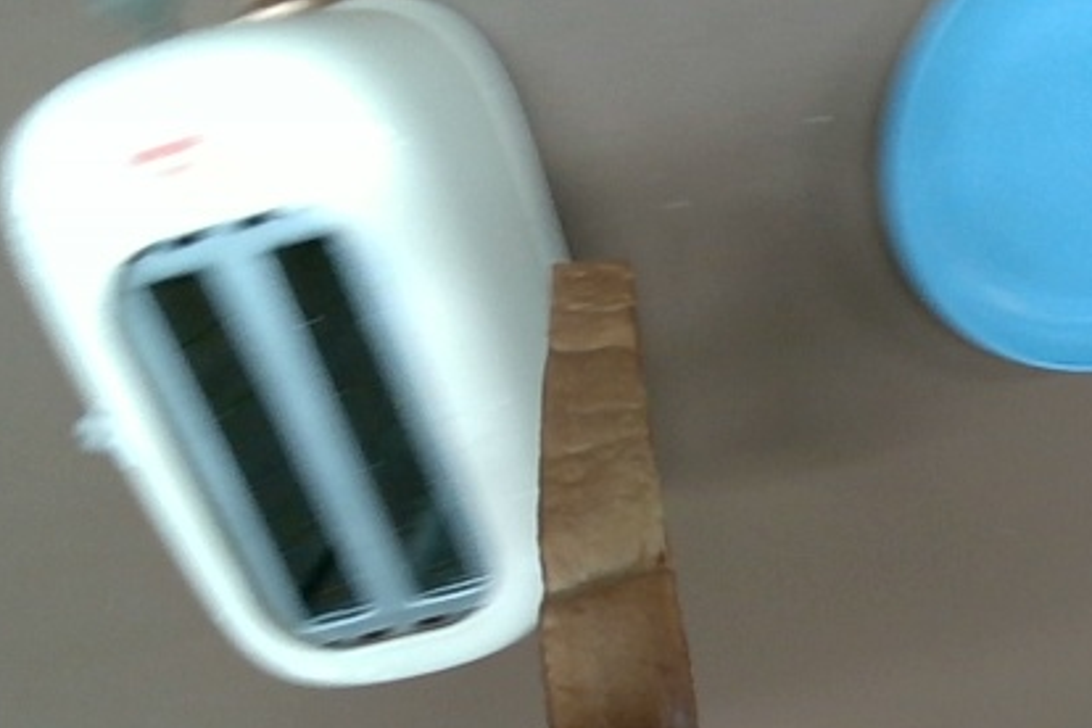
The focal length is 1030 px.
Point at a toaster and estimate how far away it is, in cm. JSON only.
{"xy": [238, 201], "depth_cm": 29.5}
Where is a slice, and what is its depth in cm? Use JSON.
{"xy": [613, 576], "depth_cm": 14.5}
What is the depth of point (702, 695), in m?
0.575
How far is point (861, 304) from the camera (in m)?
0.482
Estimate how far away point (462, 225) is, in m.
0.320
